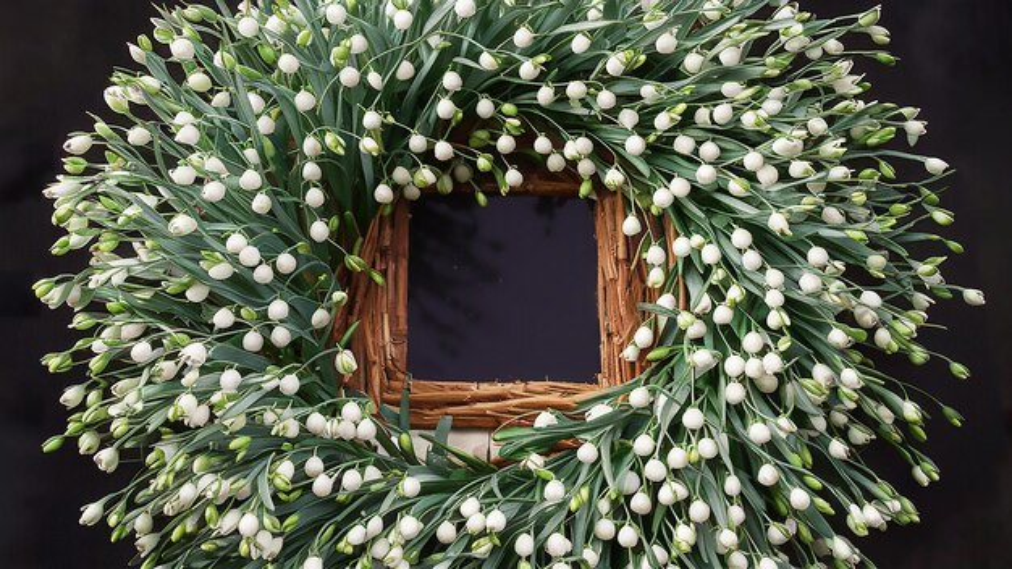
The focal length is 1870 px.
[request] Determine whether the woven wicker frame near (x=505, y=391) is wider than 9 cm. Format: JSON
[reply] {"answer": true}
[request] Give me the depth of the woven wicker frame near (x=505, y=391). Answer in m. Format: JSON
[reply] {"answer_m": 1.190}
